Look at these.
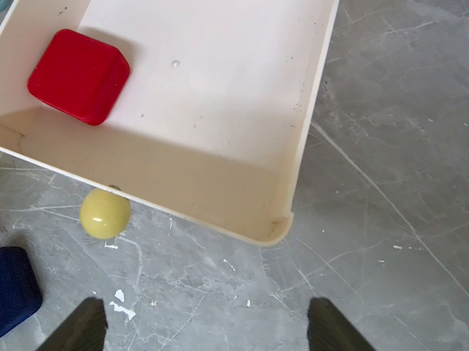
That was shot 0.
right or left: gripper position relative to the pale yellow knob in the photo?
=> Right.
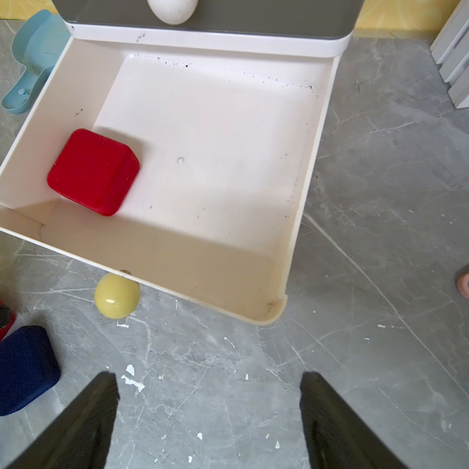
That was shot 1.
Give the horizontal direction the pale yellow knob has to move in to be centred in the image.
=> Right.
